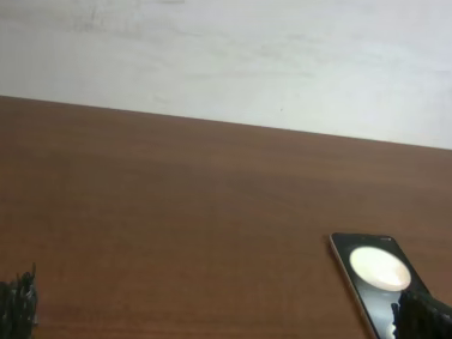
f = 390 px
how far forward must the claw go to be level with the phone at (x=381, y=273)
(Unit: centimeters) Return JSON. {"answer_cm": 21.1}
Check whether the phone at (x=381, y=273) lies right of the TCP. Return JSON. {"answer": true}
